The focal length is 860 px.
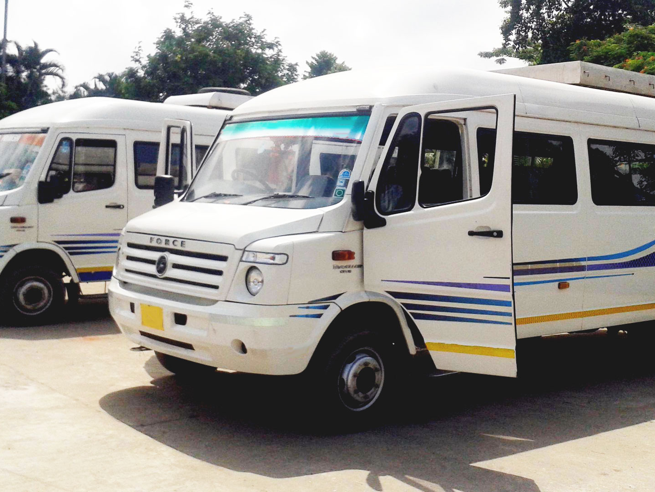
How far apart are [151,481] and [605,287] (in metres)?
4.32

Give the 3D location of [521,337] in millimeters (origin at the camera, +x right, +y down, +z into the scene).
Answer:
(1539, 729, 6780)

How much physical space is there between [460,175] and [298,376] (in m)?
1.92

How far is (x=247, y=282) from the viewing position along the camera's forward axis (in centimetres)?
558

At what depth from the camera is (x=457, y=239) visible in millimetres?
5877

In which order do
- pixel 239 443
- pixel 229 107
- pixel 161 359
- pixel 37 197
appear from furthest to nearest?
pixel 229 107 → pixel 37 197 → pixel 161 359 → pixel 239 443

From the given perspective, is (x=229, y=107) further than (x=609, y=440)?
Yes

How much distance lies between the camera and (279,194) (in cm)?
618

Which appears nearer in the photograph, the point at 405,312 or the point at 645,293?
the point at 405,312

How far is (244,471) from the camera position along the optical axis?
5186mm

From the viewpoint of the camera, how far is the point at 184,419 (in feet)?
20.6

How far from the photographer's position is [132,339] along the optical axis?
252 inches

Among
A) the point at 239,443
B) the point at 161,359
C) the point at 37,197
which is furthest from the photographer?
the point at 37,197

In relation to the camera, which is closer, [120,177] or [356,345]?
[356,345]

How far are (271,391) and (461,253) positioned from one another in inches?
86.6

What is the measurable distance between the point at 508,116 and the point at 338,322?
70.3 inches

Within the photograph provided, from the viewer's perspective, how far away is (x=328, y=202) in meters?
5.93

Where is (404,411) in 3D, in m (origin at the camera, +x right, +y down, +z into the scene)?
(0.60, 1.28, 6.66)

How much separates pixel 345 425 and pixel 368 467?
67 centimetres

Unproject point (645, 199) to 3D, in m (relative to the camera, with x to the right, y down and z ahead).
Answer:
(2.97, -0.44, 7.91)

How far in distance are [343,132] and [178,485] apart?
270 cm

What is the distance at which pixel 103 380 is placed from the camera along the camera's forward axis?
7377 mm

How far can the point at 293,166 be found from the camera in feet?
20.5
